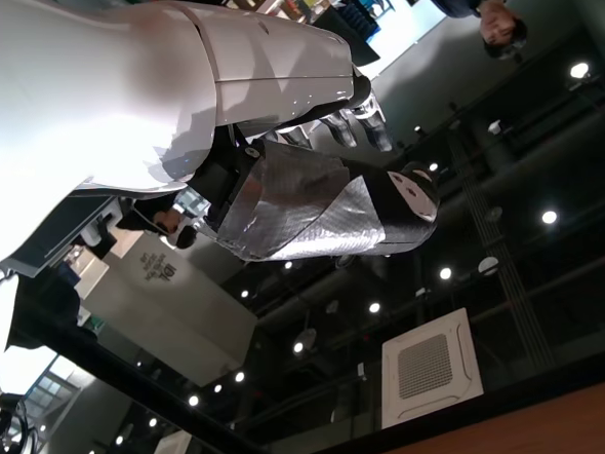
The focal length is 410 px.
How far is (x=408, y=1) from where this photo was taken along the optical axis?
19.822 ft

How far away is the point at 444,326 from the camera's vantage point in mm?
3631

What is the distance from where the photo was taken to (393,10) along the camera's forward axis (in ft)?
20.14

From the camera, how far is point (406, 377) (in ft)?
11.61

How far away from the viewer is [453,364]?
3.29 m

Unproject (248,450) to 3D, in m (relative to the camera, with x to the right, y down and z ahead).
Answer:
(-0.118, 0.488, 0.882)

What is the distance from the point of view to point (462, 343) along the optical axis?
10.996ft

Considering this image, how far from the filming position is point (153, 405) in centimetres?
78.9

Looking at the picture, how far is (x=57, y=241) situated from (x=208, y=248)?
23.804 feet

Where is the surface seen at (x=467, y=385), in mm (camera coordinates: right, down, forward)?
(1259, 1213, 3064)

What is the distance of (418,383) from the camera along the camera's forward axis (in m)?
3.40

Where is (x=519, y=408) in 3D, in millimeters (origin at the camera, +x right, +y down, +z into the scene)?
(390, 326, 717)

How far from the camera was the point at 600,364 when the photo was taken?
25.96 inches
